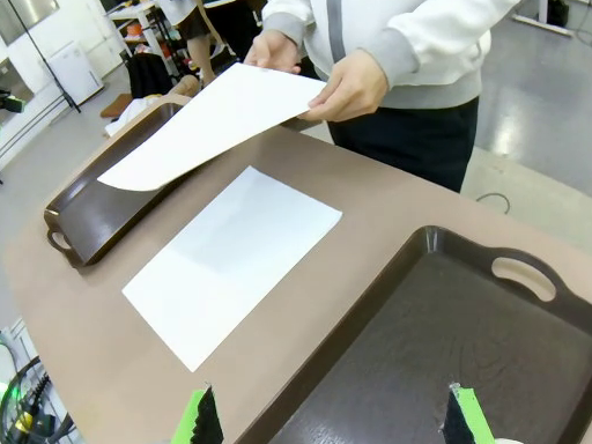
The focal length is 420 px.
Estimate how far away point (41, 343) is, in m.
0.580
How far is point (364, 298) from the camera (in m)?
0.472
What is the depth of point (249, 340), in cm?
50.7
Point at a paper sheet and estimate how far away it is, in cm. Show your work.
Position in the image: (221, 265)
Edge pixels: (156, 332), (293, 189)
Apparent size = √((293 - 156)² + (332 - 189)²) = 198 px
Physical size ≈ 29.5 cm
Distance = focal length × physical size / apparent size = 420 × 29.5 / 198 = 62.6 cm
